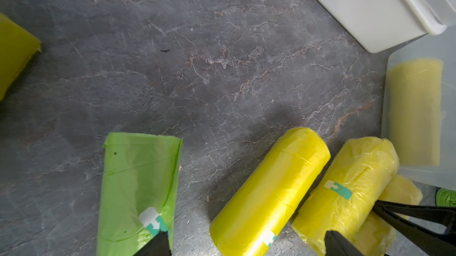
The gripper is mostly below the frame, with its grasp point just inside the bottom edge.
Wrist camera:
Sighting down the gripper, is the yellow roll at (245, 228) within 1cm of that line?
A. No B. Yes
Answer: A
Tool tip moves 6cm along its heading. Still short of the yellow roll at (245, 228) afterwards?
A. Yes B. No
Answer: B
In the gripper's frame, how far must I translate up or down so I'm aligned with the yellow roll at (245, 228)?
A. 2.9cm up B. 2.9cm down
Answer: B
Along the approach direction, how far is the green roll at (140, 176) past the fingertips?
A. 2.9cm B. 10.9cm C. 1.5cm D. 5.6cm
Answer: A
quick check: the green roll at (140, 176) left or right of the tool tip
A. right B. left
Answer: B
